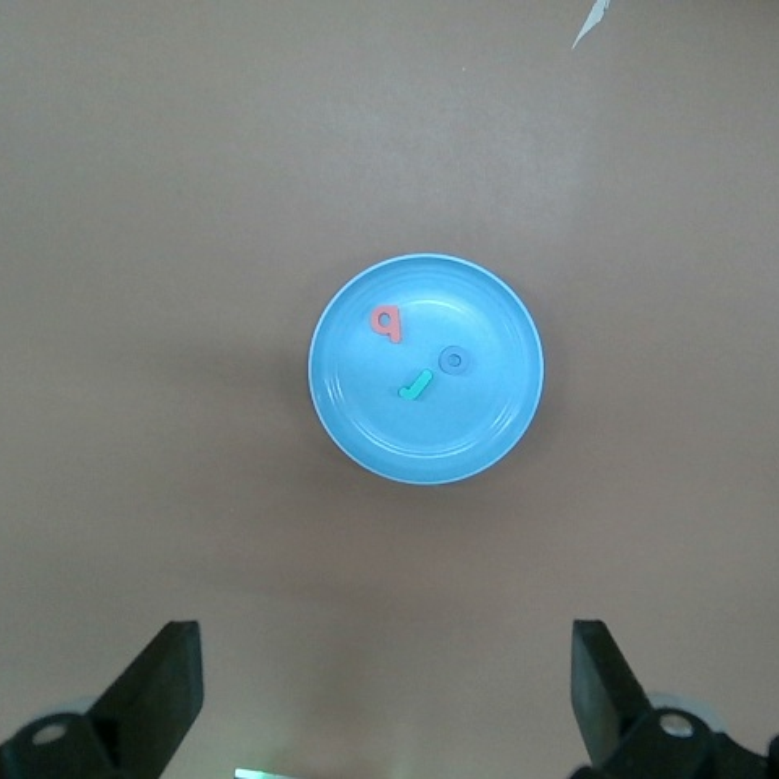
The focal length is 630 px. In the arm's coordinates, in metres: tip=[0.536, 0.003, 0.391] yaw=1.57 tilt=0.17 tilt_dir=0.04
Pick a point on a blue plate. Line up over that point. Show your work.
Blue plate: at (426, 357)
Spot straight below the gripper: (412, 350)
Error right in the picture ≈ 0.012 m
Error up in the picture ≈ -0.007 m
Picture right, in the arm's axes = (cos(yaw), sin(yaw)) = (cos(1.57), sin(1.57)) = (0.001, 1.000)
Picture up, in the arm's axes = (-sin(yaw), cos(yaw)) = (-1.000, 0.001)
Move = error right × picture right + error up × picture up = 0.012 × (0.001, 1.000) + (-0.007) × (-1.000, 0.001) = (0.007, 0.012) m
Target = tip + move = (0.536, 0.003) + (0.007, 0.012) = (0.543, 0.015) m
Length of the move = √(0.007² + 0.012²) = 0.014 m
Lined up to begin with (within 0.02 m)? 0.014 < 0.02, so yes
